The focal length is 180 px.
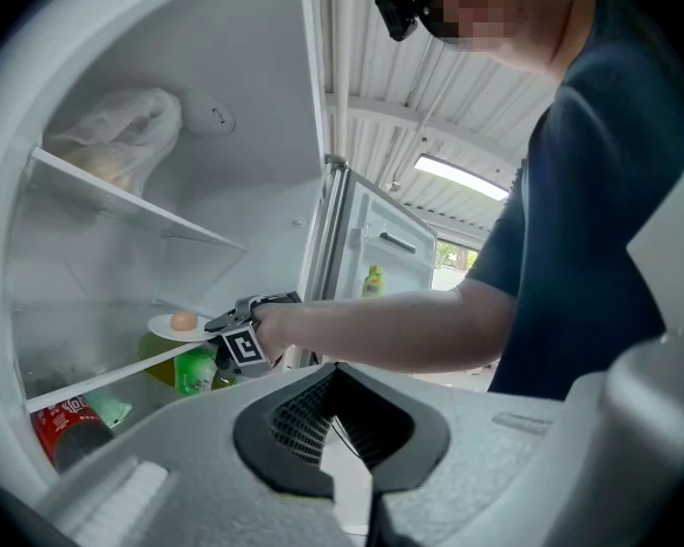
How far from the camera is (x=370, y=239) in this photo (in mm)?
436

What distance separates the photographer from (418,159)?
154.6 centimetres

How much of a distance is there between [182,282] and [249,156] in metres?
0.367

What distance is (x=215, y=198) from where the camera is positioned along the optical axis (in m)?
0.407

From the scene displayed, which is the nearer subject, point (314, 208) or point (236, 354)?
point (236, 354)

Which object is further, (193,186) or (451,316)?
(193,186)

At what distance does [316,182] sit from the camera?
424 millimetres

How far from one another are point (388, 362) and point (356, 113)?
1.948 metres

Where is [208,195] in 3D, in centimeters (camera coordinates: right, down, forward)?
(-37.3, -22.2, 40.7)

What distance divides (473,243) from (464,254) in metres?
0.301

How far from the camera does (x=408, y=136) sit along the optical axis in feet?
5.536

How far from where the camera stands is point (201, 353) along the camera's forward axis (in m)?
0.330

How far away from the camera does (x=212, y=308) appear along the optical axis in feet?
1.266

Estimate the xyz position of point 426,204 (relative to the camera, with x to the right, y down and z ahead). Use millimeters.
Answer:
(1591, -1312, 3076)

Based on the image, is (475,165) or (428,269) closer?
(428,269)

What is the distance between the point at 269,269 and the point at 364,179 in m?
0.344

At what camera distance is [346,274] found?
1.386 feet
